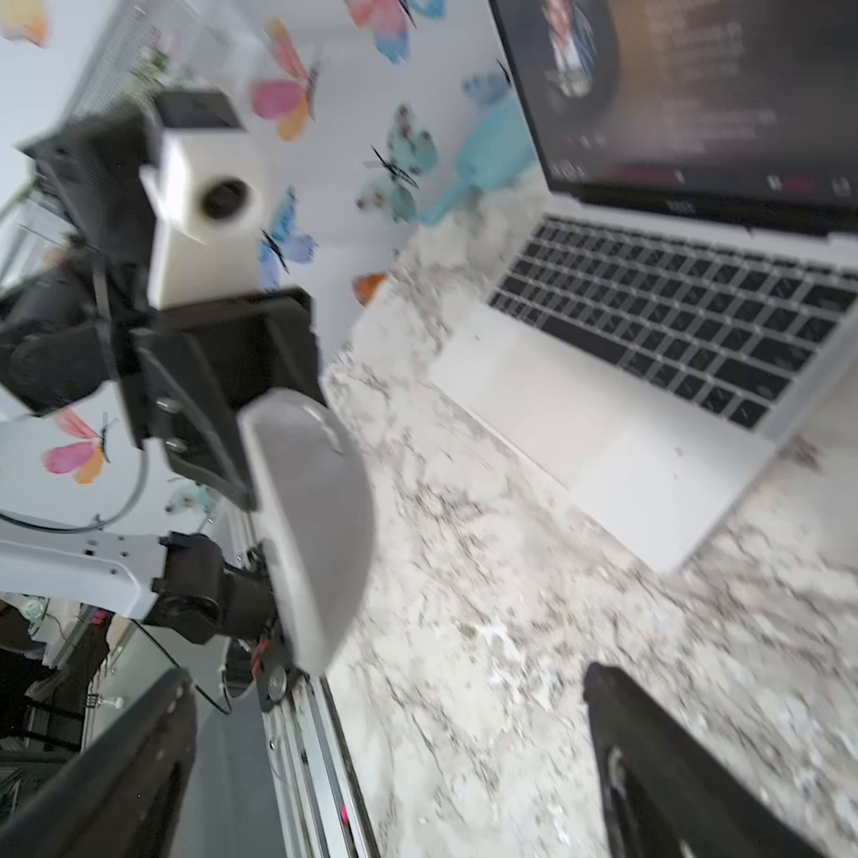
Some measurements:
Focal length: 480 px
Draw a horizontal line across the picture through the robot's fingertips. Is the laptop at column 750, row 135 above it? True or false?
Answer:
true
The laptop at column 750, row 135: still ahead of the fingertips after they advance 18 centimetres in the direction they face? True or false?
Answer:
true
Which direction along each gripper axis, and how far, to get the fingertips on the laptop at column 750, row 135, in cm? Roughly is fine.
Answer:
right 22, up 10 and forward 27
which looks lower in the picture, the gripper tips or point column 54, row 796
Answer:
point column 54, row 796
